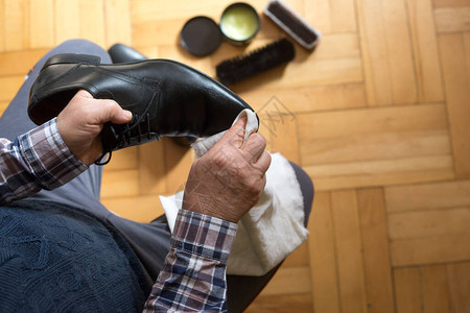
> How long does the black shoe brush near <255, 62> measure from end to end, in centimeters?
I make the black shoe brush near <255, 62> about 17 centimeters.
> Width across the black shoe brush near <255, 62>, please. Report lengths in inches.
Around 2 inches across.
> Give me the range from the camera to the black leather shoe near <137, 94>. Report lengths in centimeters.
Maybe 73 centimeters.
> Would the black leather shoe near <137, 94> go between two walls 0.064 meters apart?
No.
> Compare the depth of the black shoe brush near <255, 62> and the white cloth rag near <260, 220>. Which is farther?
It would be the black shoe brush.
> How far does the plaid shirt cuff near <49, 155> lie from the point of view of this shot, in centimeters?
64 centimeters.
